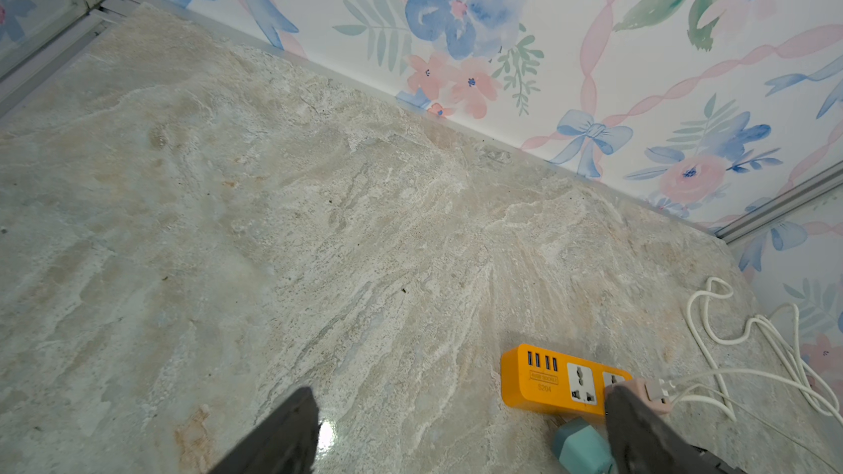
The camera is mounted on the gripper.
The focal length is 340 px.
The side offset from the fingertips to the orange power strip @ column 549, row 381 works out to 8.4 cm to the right.
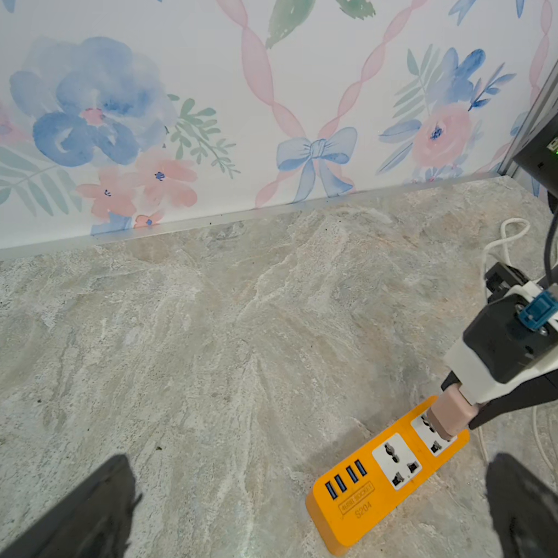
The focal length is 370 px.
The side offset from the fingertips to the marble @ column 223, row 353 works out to 9.6 cm to the left.
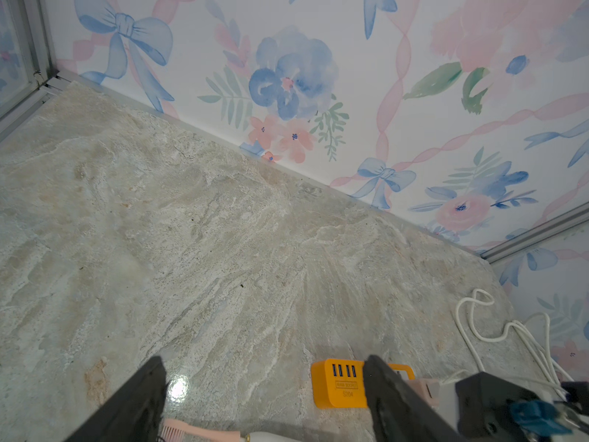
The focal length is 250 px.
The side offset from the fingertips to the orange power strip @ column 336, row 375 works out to 8.7 cm to the right.
